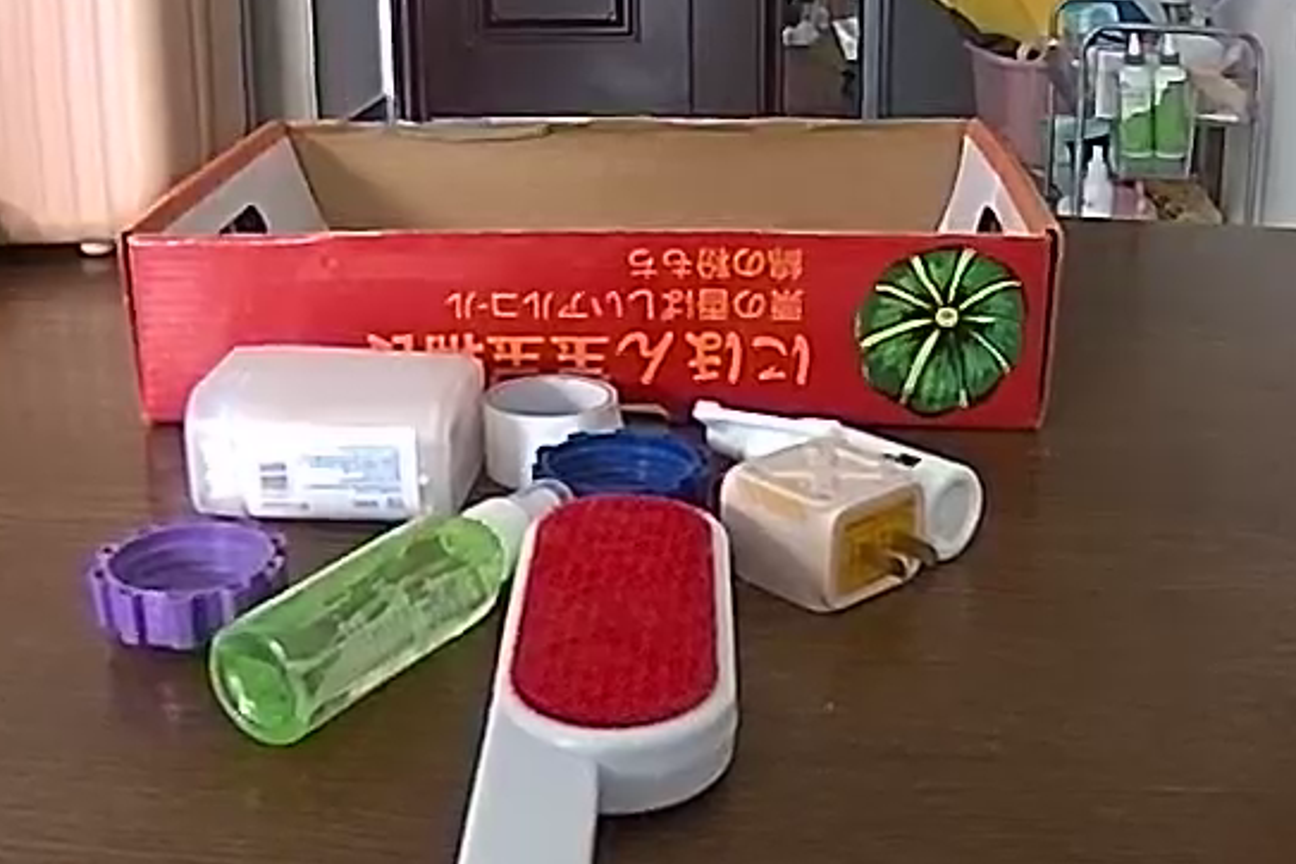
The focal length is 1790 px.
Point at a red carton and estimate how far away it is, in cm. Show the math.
Location: (793, 266)
Edge pixels: (127, 267), (1055, 276)
Span in pixels = √((1055 - 127)² + (276 - 267)²) = 928 px
True span ≈ 32.2 cm
Depth = focal length × true span / span in pixels = 1790 × 32.2 / 928 = 62.1 cm
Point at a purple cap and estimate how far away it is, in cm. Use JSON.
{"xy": [170, 578], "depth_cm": 48.8}
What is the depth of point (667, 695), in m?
0.388
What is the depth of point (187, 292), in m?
0.608
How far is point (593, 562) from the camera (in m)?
0.452
